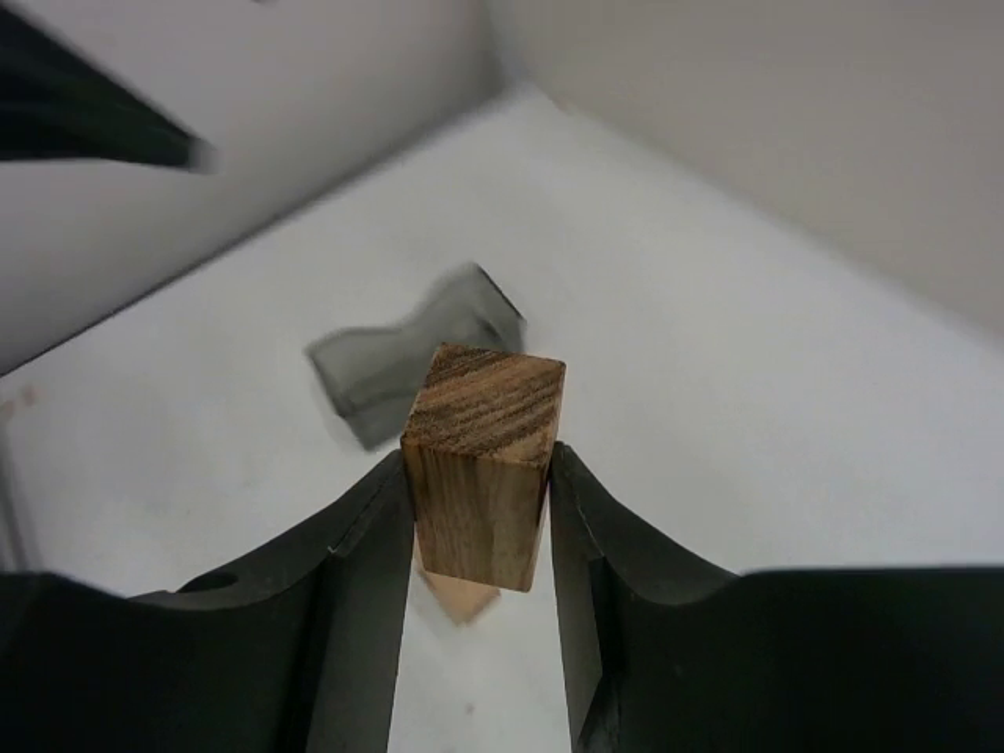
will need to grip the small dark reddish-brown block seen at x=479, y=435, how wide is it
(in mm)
30 mm

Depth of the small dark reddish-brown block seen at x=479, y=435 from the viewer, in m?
0.127 m

